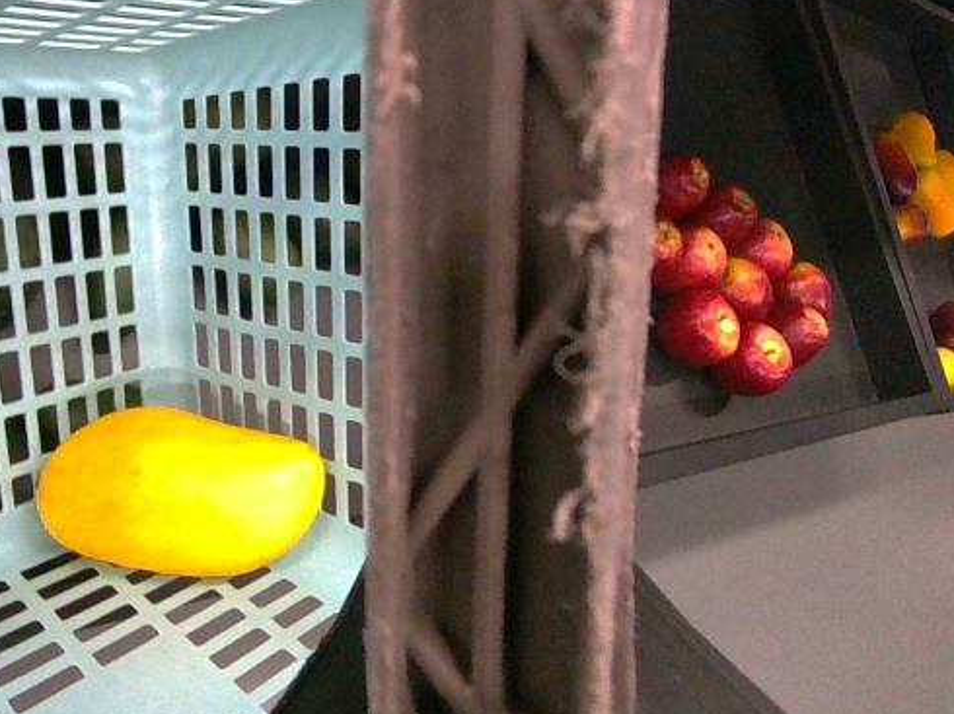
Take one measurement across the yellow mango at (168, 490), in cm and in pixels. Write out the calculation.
True size ~ 10.8 cm
Opposite edges: (44, 466), (314, 520)
Size in pixels = sqrt((314 - 44)**2 + (520 - 466)**2) = 275 px
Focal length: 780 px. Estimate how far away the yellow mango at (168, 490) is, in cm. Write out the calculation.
Distance from the camera = focal length * true size / size in pixels = 780 * 10.8 / 275 = 30.6 cm
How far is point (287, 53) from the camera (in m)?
0.282
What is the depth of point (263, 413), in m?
0.334
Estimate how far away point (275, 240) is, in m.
0.311
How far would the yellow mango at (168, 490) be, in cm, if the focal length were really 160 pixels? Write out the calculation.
Distance from the camera = focal length * true size / size in pixels = 160 * 10.8 / 275 = 6.3 cm
